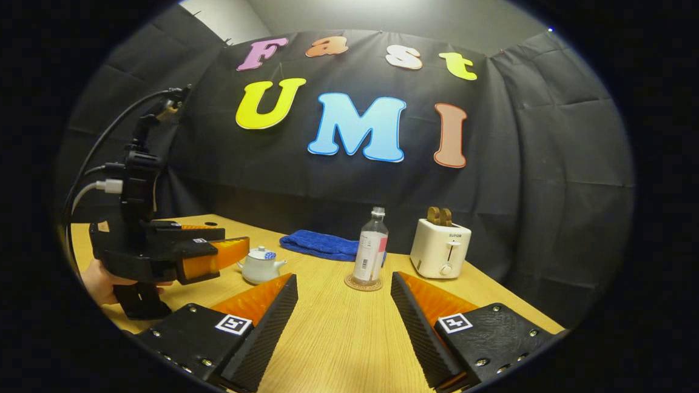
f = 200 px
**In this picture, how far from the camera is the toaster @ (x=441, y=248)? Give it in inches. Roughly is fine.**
Around 17 inches

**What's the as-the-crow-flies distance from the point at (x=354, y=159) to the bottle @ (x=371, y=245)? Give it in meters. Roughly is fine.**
Around 0.41 meters

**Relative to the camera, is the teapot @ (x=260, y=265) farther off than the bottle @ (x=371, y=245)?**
No

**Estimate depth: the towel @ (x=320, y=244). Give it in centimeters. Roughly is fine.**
Around 56 centimeters

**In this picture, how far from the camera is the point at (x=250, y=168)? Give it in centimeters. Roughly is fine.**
Around 70 centimeters

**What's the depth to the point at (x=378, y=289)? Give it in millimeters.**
Around 370 millimeters

